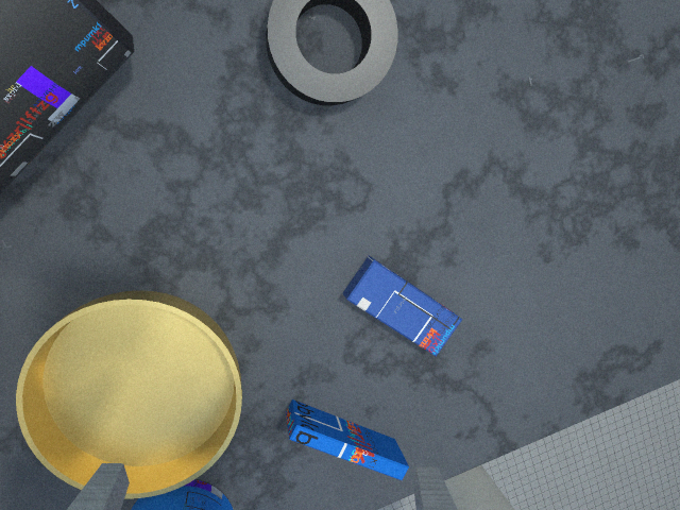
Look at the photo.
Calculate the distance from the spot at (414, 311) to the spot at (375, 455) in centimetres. 7.1 cm
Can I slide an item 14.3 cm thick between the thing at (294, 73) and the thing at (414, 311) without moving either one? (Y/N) N
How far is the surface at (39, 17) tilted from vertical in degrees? 64 degrees
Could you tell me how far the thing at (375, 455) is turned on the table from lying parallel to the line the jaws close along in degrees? 26 degrees
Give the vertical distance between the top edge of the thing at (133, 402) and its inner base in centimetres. 1.9 cm
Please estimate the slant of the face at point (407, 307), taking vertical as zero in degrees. 90 degrees
